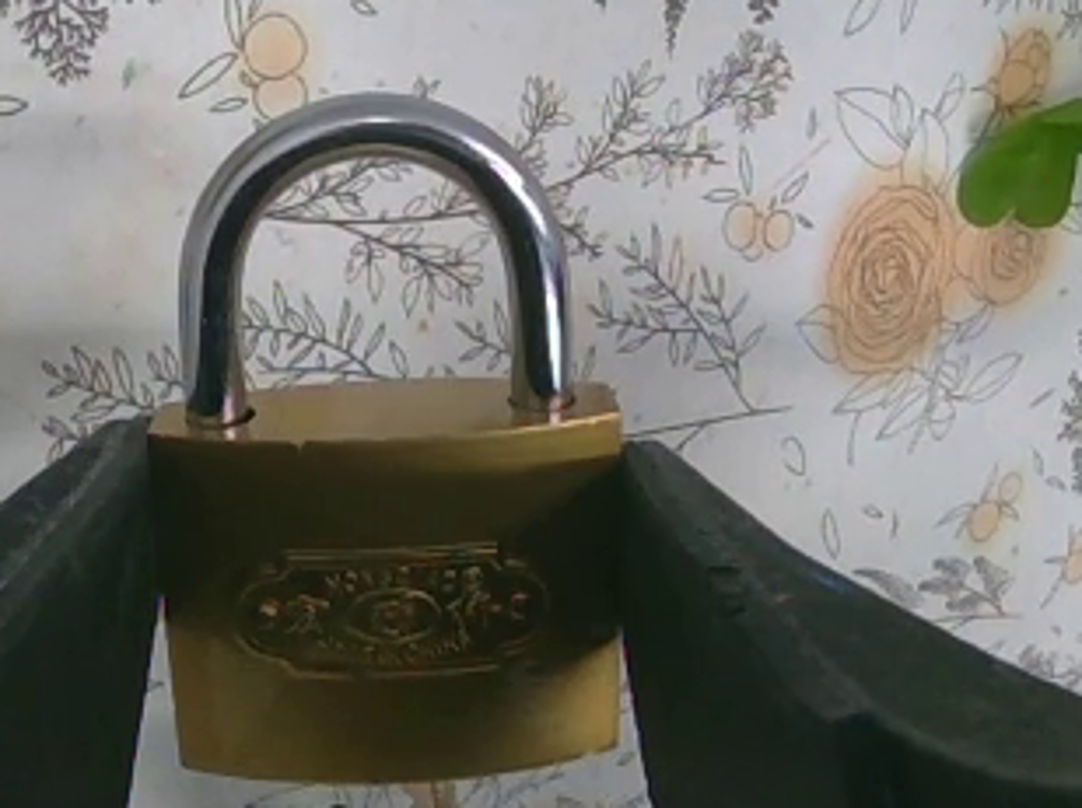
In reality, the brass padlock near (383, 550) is 4.6 centimetres wide.
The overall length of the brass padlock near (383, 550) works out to 7.0 centimetres.
